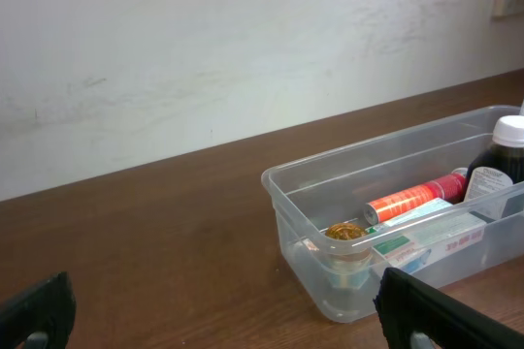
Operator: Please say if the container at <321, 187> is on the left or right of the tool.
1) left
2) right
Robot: 2
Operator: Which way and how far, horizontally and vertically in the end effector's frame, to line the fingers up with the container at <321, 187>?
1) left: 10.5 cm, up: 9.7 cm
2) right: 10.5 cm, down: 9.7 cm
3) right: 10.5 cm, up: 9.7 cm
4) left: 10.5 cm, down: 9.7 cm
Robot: 2
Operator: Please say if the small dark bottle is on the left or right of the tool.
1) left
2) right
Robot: 2
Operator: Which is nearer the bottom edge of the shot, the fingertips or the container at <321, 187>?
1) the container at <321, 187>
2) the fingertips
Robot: 2
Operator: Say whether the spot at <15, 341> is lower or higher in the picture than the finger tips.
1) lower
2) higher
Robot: 1
